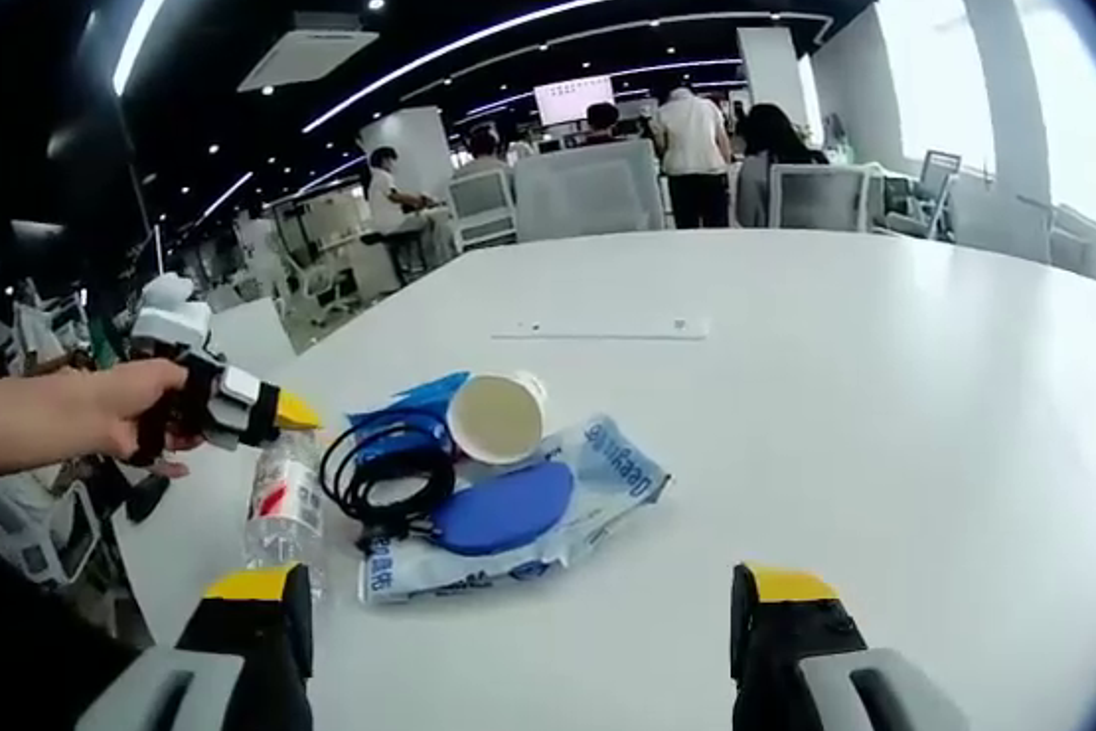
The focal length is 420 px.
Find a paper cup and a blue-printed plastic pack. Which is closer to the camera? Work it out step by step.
Paper cup: pixel (496, 417), depth ≈ 33.5 cm
Blue-printed plastic pack: pixel (619, 477), depth ≈ 29.5 cm
Comparison: 29.5 < 33.5
Answer: blue-printed plastic pack
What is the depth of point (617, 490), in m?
0.29
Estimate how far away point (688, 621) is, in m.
0.20
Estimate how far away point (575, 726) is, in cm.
16.4
